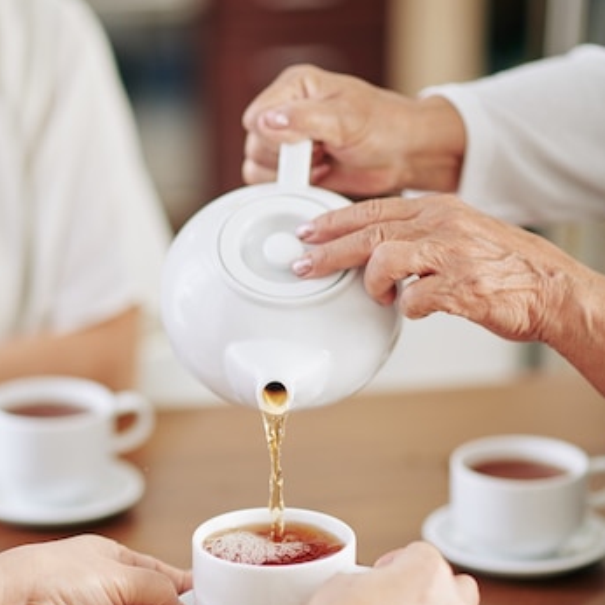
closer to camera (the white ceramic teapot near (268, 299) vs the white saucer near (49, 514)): The white ceramic teapot.
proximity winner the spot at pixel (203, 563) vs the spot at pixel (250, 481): The spot at pixel (203, 563).
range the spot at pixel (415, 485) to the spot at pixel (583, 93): 1.0ft.
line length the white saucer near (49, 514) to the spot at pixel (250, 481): 0.5ft.
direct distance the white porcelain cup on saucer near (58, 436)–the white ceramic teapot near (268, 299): 1.1ft.
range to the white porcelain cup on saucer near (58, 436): 5.3ft.
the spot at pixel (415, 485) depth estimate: 5.4ft.
